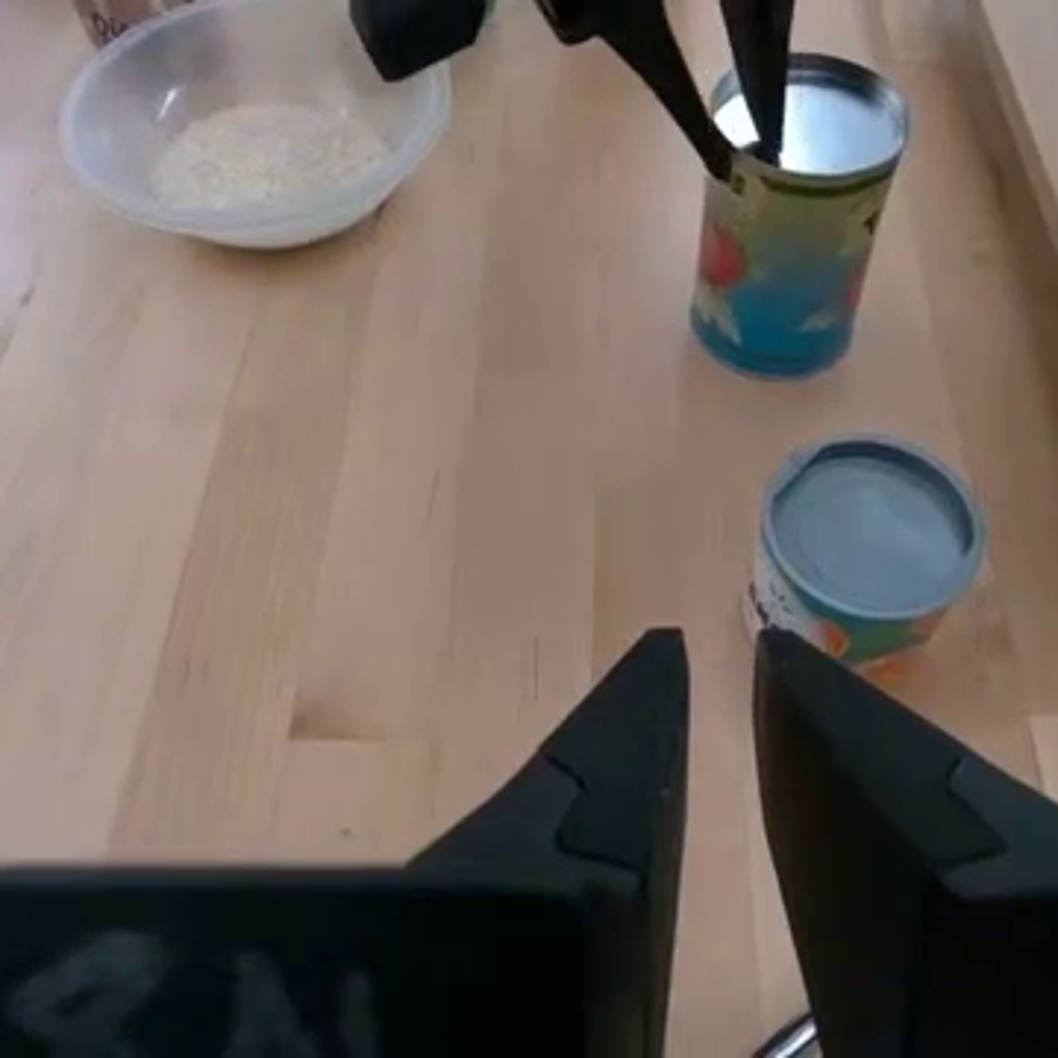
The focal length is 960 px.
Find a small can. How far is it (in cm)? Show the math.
Pixel: (868, 542)
Endpoints: (761, 516), (971, 584)
Size in the image = sqrt((971 - 761)^2 + (584 - 516)^2) = 221 px
True size: about 6.2 cm
Depth = focal length * true size / size in the image = 960 * 6.2 / 221 = 26.9 cm
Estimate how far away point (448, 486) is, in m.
0.350
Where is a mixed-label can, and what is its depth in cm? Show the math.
Pixel: (792, 218)
Endpoints: (785, 373), (815, 57)
Size in the image = sqrt((815 - 785)^2 + (373 - 57)^2) = 317 px
True size: about 11.2 cm
Depth = focal length * true size / size in the image = 960 * 11.2 / 317 = 33.9 cm
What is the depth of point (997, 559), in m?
0.340
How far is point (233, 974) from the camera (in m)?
0.035
